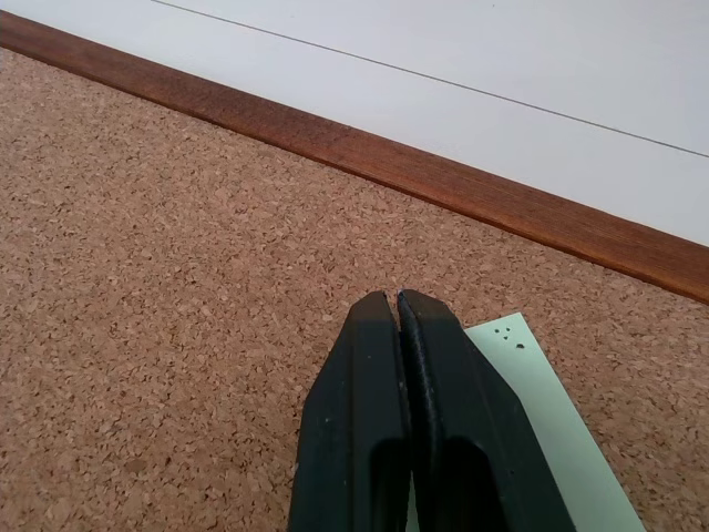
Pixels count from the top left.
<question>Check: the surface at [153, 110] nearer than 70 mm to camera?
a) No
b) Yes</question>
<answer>a</answer>
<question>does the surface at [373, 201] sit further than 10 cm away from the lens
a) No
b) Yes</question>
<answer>b</answer>
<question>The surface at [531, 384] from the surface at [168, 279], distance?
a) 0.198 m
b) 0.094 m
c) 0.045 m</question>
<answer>b</answer>
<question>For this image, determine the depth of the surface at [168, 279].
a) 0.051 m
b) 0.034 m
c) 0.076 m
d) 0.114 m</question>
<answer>d</answer>
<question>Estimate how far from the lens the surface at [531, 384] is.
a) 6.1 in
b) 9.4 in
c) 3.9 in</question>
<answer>c</answer>
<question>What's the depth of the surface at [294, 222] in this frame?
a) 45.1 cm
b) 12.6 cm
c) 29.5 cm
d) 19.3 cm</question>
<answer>b</answer>
